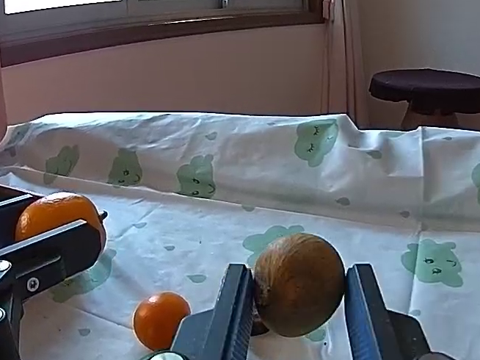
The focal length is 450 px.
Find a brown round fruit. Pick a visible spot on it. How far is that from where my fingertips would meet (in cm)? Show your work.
Where the fingertips would meet: at (298, 285), depth ≈ 12.9 cm
Brown round fruit: at (299, 276), depth ≈ 11.3 cm
Forward = object depth - fingertip depth = 11.3 - 12.9 = -1.6 cm
Right of the fingertips ≈ 0.0 cm
Down from the fingertips ≈ -0.7 cm
Total distance = √(forward² + right² + down²) = √((-1.6)² + 0.0² + (-0.7)²) = 1.7 cm
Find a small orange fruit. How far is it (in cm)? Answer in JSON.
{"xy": [156, 316], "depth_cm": 22.7}
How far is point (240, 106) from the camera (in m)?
1.967
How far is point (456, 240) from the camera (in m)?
0.343
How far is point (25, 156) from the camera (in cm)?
50.8
